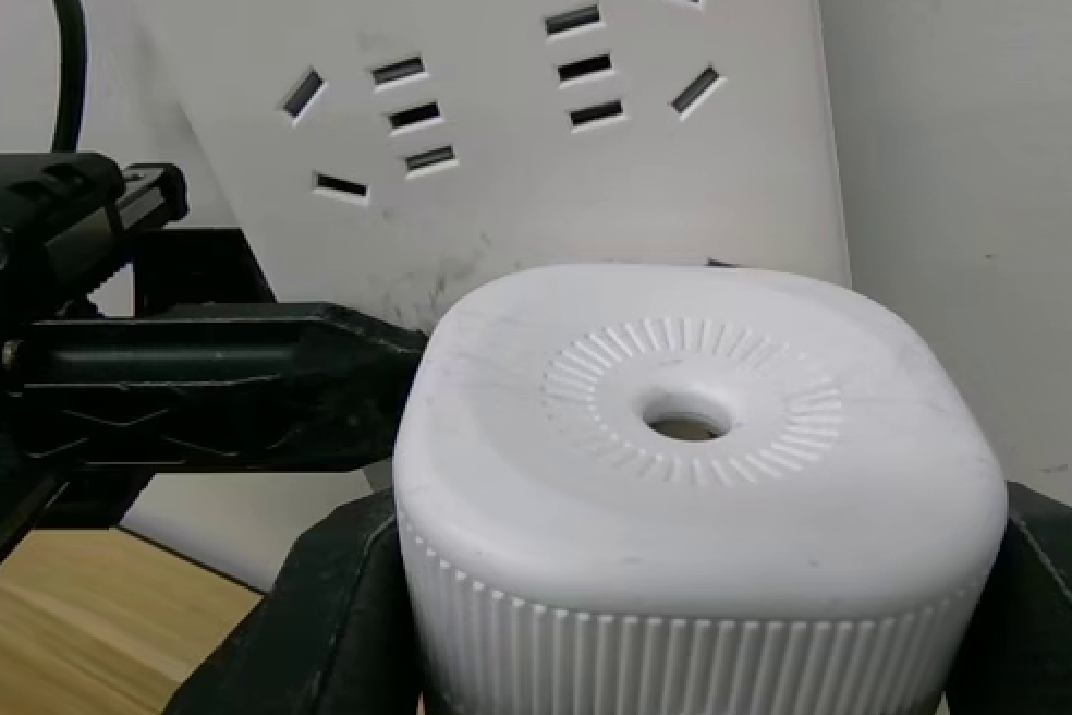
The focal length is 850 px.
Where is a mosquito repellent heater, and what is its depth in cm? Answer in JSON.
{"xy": [700, 493], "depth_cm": 7.3}
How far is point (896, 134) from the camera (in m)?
0.15
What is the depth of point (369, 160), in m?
0.12
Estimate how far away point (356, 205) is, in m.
0.12
